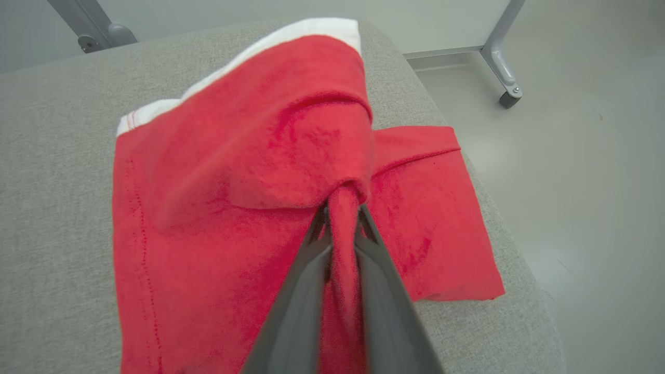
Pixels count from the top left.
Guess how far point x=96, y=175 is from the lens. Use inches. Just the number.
7.9

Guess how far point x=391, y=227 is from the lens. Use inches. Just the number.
7.1

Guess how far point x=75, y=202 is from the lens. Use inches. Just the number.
7.5

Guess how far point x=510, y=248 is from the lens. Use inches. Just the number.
8.3

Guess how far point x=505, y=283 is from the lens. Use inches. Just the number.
7.9

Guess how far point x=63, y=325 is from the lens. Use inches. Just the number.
6.2

